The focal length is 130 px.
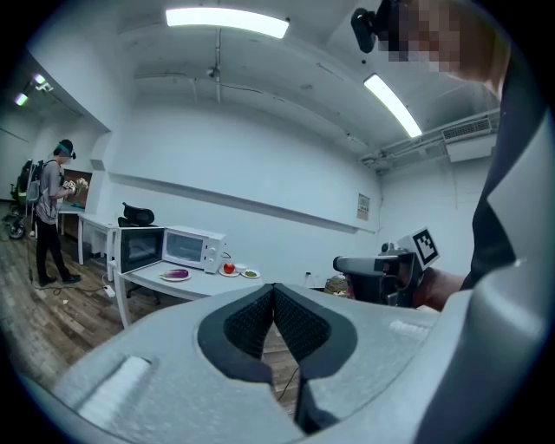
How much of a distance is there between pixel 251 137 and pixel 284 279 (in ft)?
8.244

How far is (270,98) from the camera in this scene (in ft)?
5.564

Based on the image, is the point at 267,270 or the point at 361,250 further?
the point at 361,250

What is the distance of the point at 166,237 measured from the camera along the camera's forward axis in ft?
2.529

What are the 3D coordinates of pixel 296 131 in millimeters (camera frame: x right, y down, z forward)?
(375, -1674, 2163)

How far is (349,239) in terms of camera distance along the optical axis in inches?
104.96

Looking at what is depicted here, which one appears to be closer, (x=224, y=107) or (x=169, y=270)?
(x=169, y=270)

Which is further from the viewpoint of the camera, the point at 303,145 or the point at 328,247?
the point at 328,247

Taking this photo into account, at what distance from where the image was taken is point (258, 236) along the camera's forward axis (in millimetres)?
2087

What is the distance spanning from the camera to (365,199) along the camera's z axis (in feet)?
8.918

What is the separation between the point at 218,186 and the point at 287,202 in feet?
3.544

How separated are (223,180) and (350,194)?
2481 millimetres

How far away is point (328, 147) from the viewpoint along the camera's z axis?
238.1 centimetres

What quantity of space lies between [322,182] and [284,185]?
2.491ft

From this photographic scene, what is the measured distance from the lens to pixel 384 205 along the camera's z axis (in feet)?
9.123

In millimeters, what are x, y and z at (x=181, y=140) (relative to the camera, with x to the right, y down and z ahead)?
(-1468, -1259, 1591)

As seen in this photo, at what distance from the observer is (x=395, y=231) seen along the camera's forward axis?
2422 millimetres

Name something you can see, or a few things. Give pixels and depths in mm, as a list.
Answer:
- eggplant (176, 274): 630 mm
